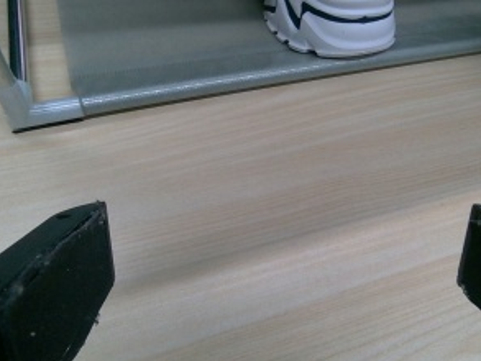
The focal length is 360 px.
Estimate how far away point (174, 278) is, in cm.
15.5
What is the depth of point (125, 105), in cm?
19.8
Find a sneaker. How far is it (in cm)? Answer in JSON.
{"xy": [330, 28], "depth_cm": 22.2}
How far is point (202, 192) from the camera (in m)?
0.180
